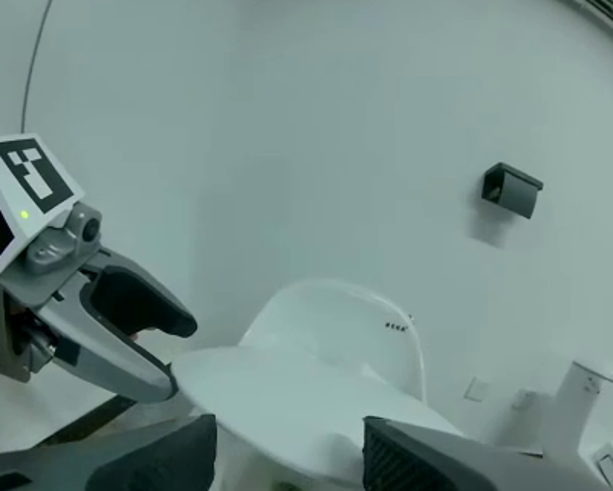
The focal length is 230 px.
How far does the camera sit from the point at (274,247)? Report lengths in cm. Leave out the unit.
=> 86.5
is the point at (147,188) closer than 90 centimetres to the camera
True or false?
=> true
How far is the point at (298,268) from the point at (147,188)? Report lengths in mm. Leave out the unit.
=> 587
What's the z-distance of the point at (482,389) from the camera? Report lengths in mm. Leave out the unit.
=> 656
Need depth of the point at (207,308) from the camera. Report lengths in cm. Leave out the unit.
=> 92.0
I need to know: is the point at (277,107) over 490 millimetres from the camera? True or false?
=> true
